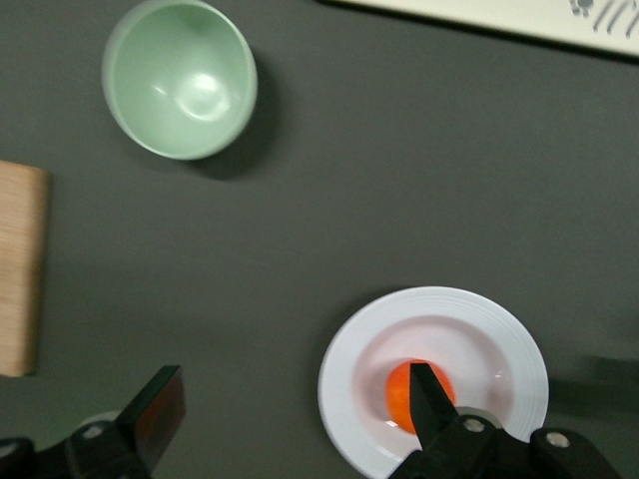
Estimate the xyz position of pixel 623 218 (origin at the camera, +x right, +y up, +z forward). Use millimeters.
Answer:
(291, 25, 371)

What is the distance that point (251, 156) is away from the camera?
392 mm

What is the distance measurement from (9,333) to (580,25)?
26.05 inches

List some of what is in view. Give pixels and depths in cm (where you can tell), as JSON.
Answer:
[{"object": "plate", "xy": [499, 329], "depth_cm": 37.2}, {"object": "orange", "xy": [403, 392]}]

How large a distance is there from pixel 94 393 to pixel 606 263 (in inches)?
22.48

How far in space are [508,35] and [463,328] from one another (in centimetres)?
28.3

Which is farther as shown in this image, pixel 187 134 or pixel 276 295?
pixel 276 295

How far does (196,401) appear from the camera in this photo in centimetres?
43.7

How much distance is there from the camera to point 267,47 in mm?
377

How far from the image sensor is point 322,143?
385 millimetres

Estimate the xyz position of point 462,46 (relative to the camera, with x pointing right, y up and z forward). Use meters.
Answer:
(0.133, 0.187, 0.363)

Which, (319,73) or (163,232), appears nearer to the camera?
(319,73)

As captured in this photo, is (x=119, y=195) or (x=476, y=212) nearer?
(x=476, y=212)

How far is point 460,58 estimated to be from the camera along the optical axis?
365mm

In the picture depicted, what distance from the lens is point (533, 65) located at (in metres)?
0.36

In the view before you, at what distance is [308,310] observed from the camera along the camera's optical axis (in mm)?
412

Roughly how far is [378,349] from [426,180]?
0.583ft

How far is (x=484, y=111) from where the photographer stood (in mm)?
369
